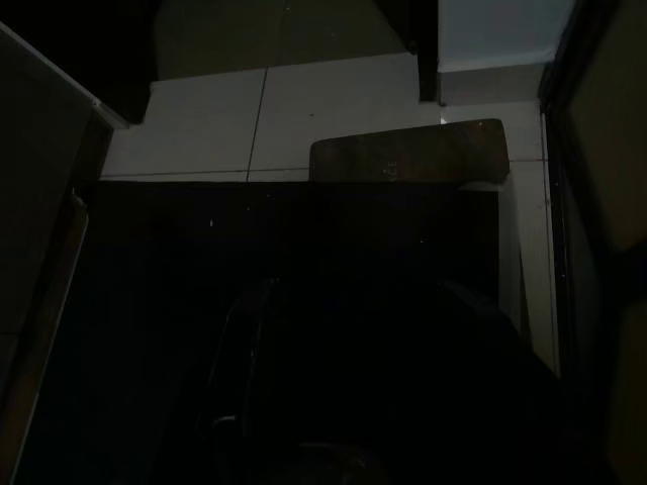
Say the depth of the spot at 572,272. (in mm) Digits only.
700
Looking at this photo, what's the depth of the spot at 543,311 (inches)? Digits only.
27.2
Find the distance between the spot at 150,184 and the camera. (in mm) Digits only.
1003
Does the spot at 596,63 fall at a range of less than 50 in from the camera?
Yep
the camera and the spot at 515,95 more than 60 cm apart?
Yep
